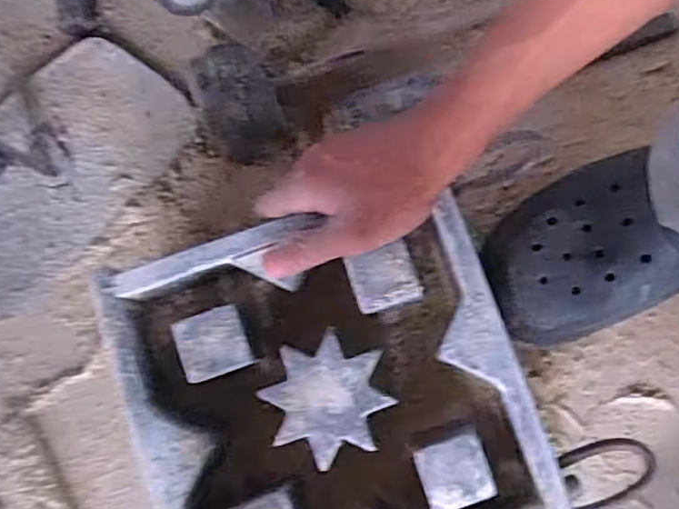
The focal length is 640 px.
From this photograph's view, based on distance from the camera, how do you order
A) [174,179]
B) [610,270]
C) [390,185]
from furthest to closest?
[174,179] > [610,270] > [390,185]

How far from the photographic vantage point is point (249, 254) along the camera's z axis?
39.8cm

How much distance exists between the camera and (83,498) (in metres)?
0.512

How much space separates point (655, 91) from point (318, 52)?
29.8 centimetres

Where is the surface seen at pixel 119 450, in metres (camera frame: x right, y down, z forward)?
(-0.170, 0.153, 0.520)

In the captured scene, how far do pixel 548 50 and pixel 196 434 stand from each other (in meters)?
0.292

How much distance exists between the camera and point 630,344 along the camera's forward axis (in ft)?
1.593

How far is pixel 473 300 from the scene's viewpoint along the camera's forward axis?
1.255ft

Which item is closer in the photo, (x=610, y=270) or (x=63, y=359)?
(x=610, y=270)

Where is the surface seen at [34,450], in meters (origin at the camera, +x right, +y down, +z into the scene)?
(-0.231, 0.149, 0.513)

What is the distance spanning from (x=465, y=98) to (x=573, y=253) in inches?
6.68

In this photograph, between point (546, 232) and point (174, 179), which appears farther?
point (174, 179)

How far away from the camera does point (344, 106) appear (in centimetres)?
53.7

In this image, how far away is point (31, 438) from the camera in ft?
1.694

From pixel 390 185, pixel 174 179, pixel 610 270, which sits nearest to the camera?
pixel 390 185

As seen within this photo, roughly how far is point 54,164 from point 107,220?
0.066 meters

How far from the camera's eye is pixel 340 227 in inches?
14.56

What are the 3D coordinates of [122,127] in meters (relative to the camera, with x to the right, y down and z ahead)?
(-0.180, -0.106, 0.552)

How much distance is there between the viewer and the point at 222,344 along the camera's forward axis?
0.389m

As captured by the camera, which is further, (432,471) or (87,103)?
(87,103)

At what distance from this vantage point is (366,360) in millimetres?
383

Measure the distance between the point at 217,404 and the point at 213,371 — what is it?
62mm

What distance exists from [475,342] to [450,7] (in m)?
0.338
